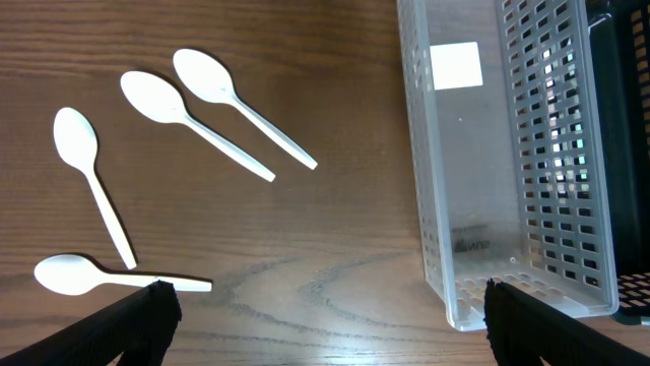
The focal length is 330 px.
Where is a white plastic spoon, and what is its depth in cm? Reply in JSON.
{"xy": [152, 95], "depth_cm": 31.6}
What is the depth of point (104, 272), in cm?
31.3
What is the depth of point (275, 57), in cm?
32.6
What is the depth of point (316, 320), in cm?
32.1
